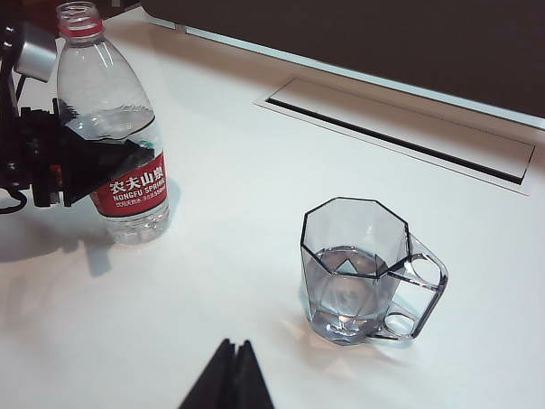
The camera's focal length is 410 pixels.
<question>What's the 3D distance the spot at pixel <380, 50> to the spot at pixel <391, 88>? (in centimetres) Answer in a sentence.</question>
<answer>As the crow flies, the spot at pixel <380, 50> to the spot at pixel <391, 88> is 6.7 cm.</answer>
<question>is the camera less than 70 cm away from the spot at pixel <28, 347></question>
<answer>yes</answer>
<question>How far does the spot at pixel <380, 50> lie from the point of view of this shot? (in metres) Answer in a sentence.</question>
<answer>In camera coordinates, the spot at pixel <380, 50> has a depth of 0.623 m.</answer>
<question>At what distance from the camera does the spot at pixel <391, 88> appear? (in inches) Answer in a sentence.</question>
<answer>The estimated depth of the spot at pixel <391, 88> from the camera is 26.1 in.</answer>
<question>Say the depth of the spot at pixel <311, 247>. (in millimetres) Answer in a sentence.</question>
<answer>The range from the camera to the spot at pixel <311, 247> is 319 mm.</answer>
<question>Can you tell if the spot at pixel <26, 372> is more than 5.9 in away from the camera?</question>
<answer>yes</answer>
